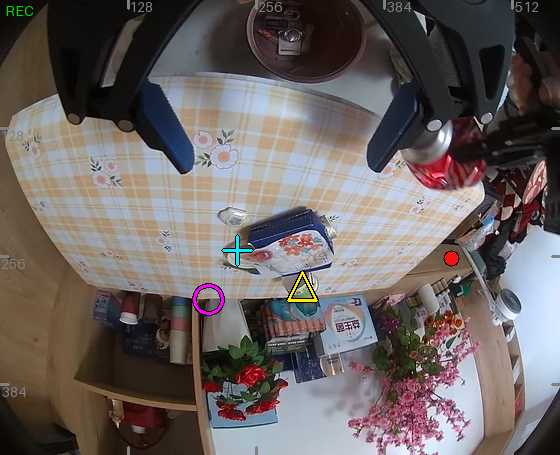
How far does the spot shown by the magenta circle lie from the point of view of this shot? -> 27.1 inches.
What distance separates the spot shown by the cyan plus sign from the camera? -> 17.3 inches.
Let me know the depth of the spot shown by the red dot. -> 46.2 inches.
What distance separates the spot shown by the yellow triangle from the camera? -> 18.9 inches.
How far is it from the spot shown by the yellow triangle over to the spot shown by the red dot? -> 53.9 inches.
